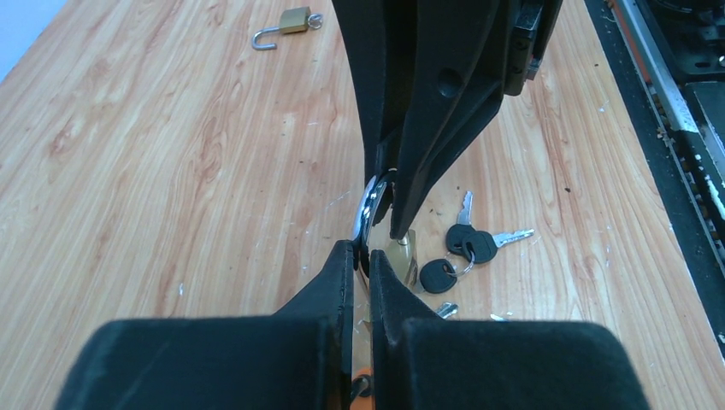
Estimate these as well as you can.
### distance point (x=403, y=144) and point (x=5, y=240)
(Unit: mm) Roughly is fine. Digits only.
375

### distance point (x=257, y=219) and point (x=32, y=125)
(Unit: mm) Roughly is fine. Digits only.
299

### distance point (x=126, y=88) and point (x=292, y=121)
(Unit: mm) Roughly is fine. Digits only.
206

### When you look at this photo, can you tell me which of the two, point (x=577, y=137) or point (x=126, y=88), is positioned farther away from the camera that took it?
point (x=126, y=88)

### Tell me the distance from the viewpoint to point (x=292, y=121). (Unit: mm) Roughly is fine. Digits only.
337

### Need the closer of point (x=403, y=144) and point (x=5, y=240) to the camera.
point (x=403, y=144)

